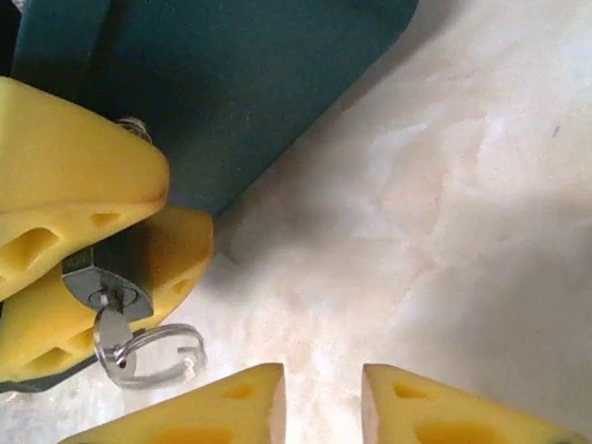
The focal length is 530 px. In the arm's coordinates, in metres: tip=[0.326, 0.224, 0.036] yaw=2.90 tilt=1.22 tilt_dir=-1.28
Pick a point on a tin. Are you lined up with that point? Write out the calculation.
Tin: pixel (248, 27)
Going straight down, the gripper lands at: (425, 400)
Gap right in the picture ≈ 0.001 m
Gap up in the picture ≈ 0.074 m
Picture right, in the arm's axes = (cos(yaw), sin(yaw)) = (cos(2.90), sin(2.90)) = (-0.971, 0.239)
Picture up, in the arm's axes = (-sin(yaw), cos(yaw)) = (-0.239, -0.971)
Move = gap right × picture right + gap up × picture up = 0.001 × (-0.971, 0.239) + 0.074 × (-0.239, -0.971) = (-0.019, -0.072) m
Goal = tip + move = (0.326, 0.224) + (-0.019, -0.072) = (0.307, 0.152) m
Distance to move = √((-0.019)² + (-0.072)²) = 0.074 m
Lined up (within 0.02 m)? 0.074 ≥ 0.02, so no
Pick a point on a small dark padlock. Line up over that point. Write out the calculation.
Small dark padlock: pixel (95, 266)
Going straight down, the gripper lands at: (425, 400)
Gap right in the picture ≈ -0.037 m
Gap up in the picture ≈ 0.027 m
Picture right, in the arm's axes = (cos(yaw), sin(yaw)) = (cos(2.90), sin(2.90)) = (-0.971, 0.239)
Picture up, in the arm's axes = (-sin(yaw), cos(yaw)) = (-0.239, -0.971)
Move = gap right × picture right + gap up × picture up = -0.037 × (-0.971, 0.239) + 0.027 × (-0.239, -0.971) = (0.029, -0.035) m
Goal = tip + move = (0.326, 0.224) + (0.029, -0.035) = (0.355, 0.189) m
Distance to move = √(0.029² + (-0.035)²) = 0.045 m
Lined up already (within 0.02 m)? 0.045 ≥ 0.02, so no
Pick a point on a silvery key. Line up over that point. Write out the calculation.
Silvery key: pixel (112, 332)
Going straight down, the gripper lands at: (425, 400)
Gap right in the picture ≈ -0.053 m
Gap up in the picture ≈ 0.017 m
Picture right, in the arm's axes = (cos(yaw), sin(yaw)) = (cos(2.90), sin(2.90)) = (-0.971, 0.239)
Picture up, in the arm's axes = (-sin(yaw), cos(yaw)) = (-0.239, -0.971)
Move = gap right × picture right + gap up × picture up = -0.053 × (-0.971, 0.239) + 0.017 × (-0.239, -0.971) = (0.047, -0.029) m
Goal = tip + move = (0.326, 0.224) + (0.047, -0.029) = (0.373, 0.195) m
Distance to move = √(0.047² + (-0.029)²) = 0.055 m
Lined up already (within 0.02 m)? 0.055 ≥ 0.02, so no
